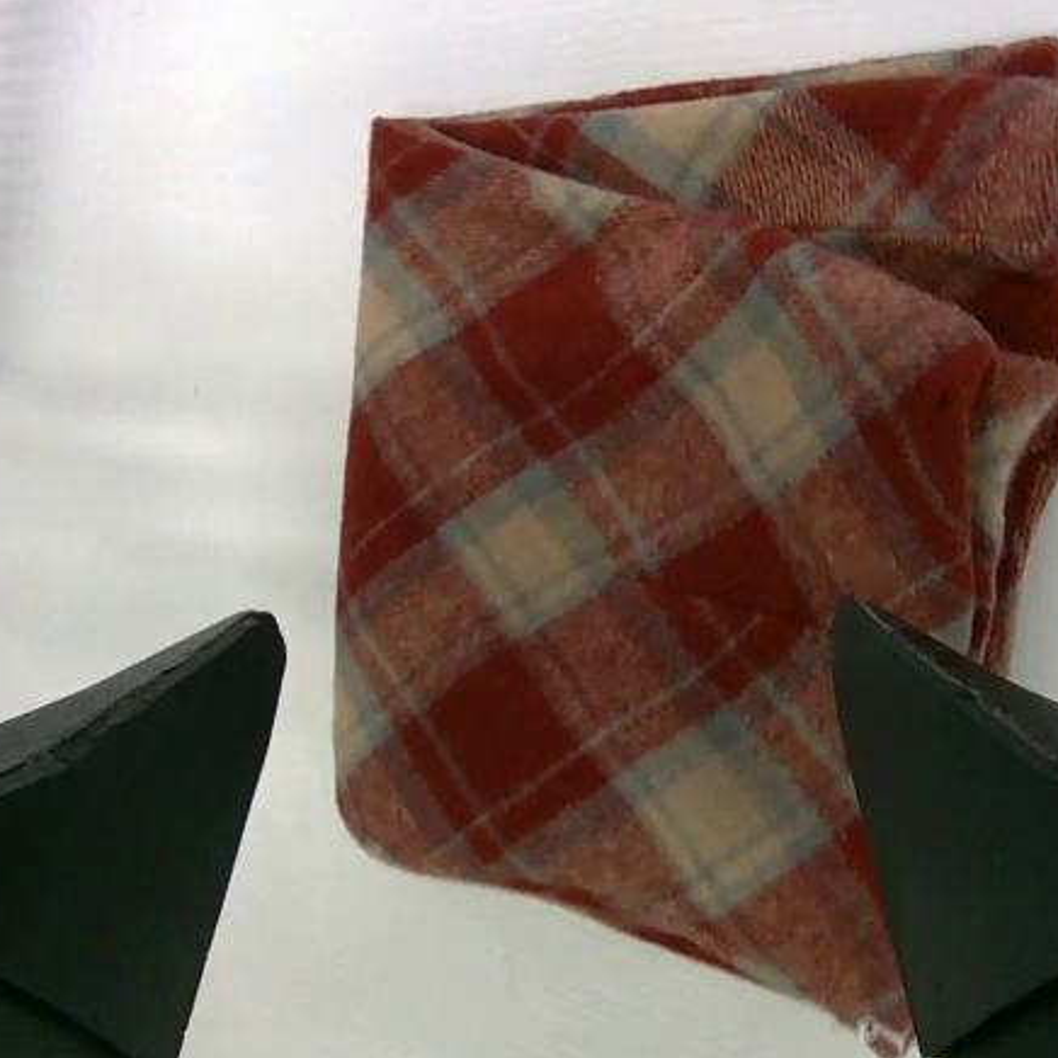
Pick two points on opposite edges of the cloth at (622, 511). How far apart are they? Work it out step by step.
Physical span ≈ 19.9 cm
Opposite edges: (346, 483), (1024, 552)
Span in the image = √((1024 - 346)² + (552 - 483)²) = 682 px
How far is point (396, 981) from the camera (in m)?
0.361
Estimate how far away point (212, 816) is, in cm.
12.2
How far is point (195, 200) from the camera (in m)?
0.378
